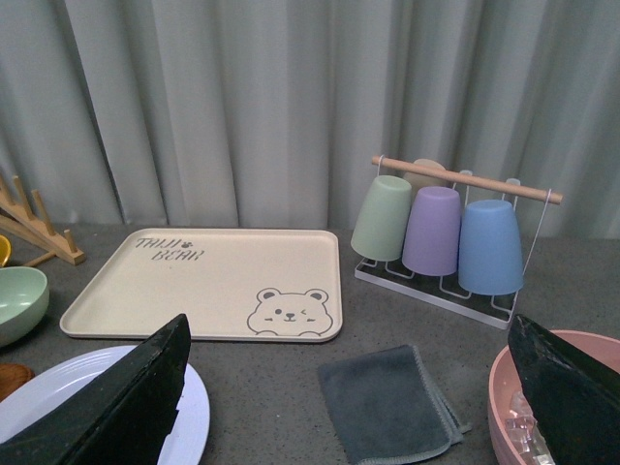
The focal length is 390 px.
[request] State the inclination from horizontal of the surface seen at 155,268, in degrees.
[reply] 1
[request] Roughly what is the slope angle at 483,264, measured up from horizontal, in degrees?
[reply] 77
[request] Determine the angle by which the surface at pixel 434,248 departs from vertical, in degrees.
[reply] 10
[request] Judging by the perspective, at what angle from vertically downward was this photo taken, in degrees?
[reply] 61
